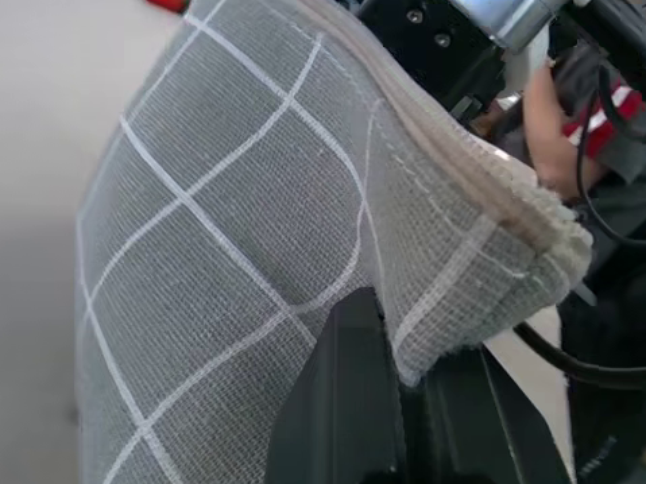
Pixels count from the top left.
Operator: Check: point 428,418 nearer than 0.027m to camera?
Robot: No
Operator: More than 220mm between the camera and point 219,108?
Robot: No
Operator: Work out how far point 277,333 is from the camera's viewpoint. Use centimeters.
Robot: 10cm
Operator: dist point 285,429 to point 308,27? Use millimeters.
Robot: 99mm
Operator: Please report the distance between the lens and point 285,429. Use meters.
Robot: 0.06m
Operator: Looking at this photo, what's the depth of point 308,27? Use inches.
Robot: 5in
